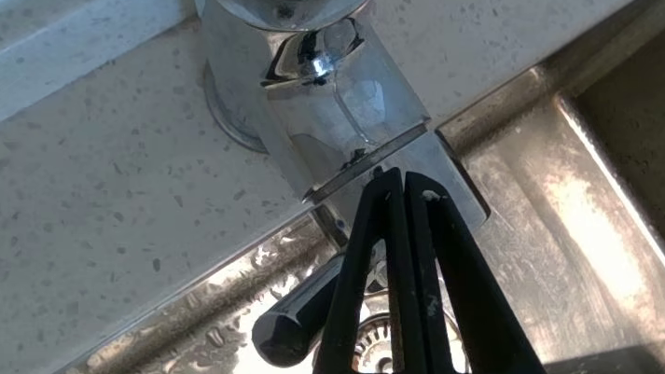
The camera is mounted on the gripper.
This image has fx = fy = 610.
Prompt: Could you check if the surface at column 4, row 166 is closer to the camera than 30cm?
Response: yes

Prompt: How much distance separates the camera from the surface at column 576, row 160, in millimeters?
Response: 467mm

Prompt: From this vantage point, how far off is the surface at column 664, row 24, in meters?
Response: 0.352m

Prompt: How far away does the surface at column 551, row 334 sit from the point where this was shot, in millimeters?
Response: 458mm

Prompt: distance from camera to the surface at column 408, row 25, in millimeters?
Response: 232mm

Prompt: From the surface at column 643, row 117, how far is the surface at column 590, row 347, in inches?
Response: 7.1in

